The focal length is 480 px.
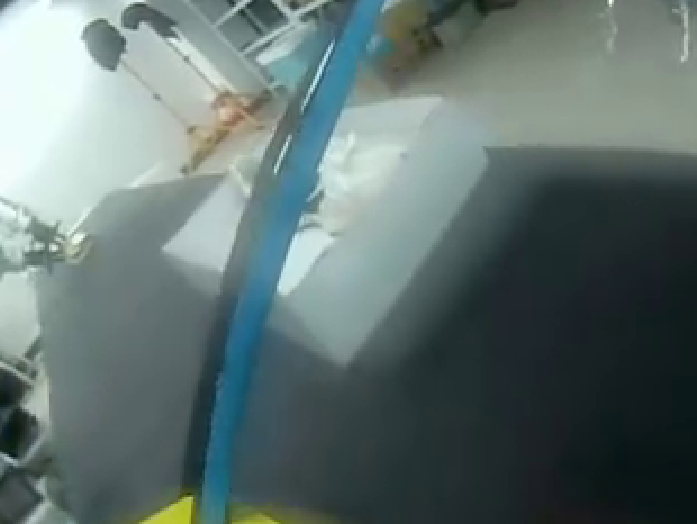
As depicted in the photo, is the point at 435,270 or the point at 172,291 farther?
the point at 172,291

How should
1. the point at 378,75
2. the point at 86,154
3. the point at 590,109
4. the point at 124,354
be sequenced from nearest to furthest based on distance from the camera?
the point at 124,354 < the point at 590,109 < the point at 378,75 < the point at 86,154

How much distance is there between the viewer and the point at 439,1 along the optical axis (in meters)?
3.126

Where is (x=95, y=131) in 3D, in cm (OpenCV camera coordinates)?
(-229.2, -131.4, 392.0)

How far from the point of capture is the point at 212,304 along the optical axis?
686 millimetres

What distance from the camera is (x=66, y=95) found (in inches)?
145.84

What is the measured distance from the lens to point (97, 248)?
1.550 meters

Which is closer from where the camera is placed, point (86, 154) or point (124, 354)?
point (124, 354)

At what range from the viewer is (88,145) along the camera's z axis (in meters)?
3.897

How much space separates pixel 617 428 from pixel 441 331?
0.592 feet

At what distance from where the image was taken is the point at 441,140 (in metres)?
0.476

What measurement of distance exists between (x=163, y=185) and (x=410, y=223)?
1313 millimetres

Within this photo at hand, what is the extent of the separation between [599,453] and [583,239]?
0.188m

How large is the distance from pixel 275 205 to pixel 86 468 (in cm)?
67.2

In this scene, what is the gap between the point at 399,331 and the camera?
431 mm

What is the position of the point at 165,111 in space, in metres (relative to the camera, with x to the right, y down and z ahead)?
(-1.736, -1.557, 4.340)

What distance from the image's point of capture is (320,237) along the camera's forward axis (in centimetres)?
63.7

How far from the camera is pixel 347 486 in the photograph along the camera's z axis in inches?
13.30

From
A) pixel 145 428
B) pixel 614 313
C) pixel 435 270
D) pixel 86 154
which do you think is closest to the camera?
pixel 614 313

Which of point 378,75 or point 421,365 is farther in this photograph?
point 378,75

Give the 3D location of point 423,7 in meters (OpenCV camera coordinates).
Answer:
(0.638, -1.783, 3.013)

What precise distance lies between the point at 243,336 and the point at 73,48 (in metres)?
4.879

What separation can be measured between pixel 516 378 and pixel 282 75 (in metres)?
3.715
